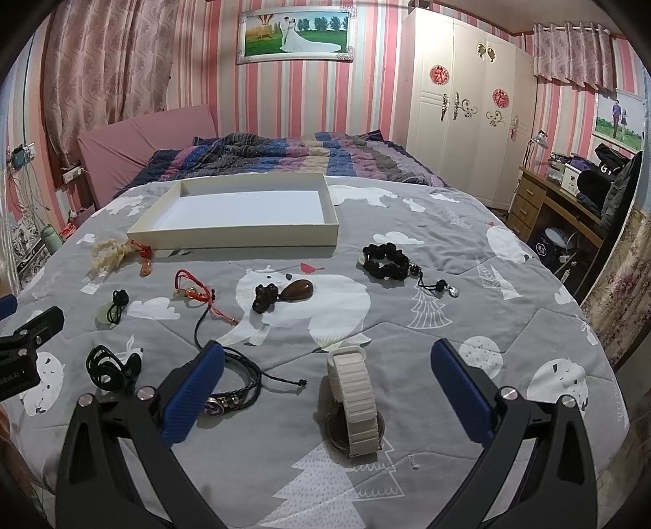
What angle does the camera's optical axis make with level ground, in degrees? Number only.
37
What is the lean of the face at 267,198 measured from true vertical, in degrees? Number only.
89
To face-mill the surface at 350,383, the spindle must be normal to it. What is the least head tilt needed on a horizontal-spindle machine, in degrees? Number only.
83
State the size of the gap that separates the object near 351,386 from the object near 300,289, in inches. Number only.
4
